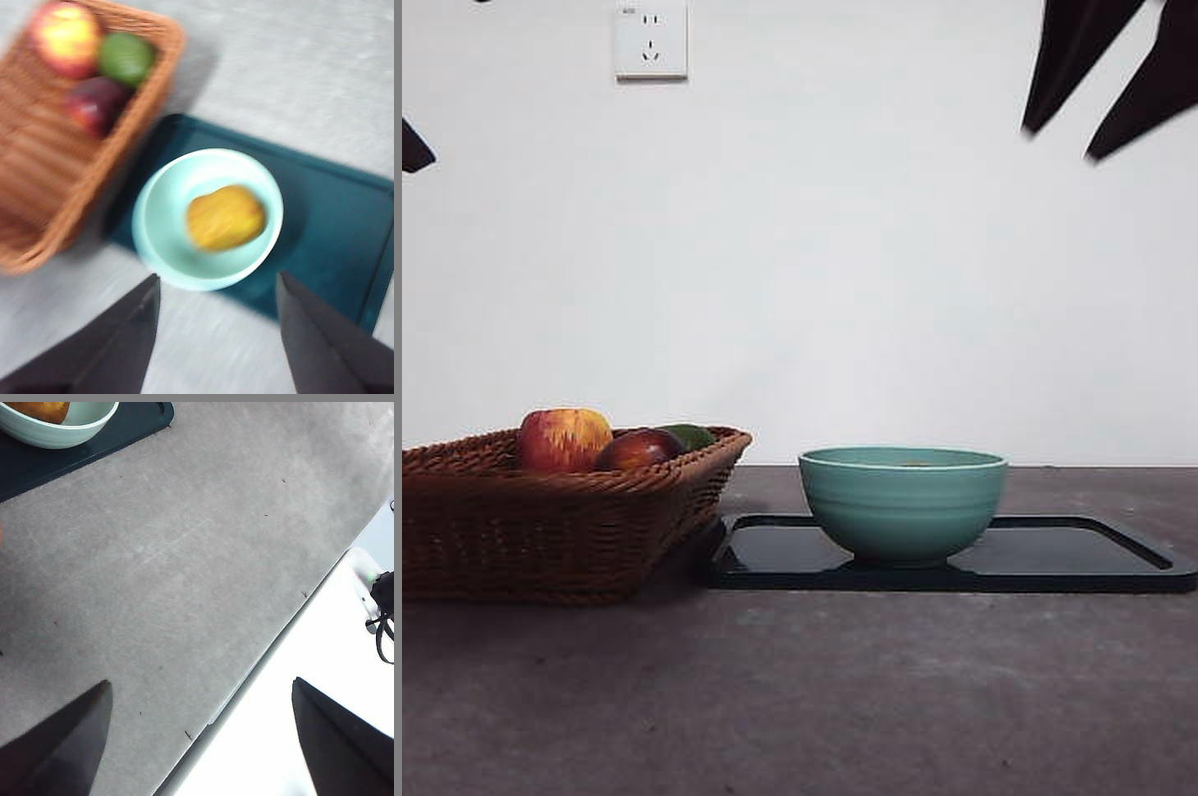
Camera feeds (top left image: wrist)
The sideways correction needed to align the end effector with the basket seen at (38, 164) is 19.8 cm to the left.
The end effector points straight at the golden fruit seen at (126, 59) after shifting 9.0 cm to the left and 6.5 cm up.
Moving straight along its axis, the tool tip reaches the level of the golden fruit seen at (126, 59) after 29.1 cm.
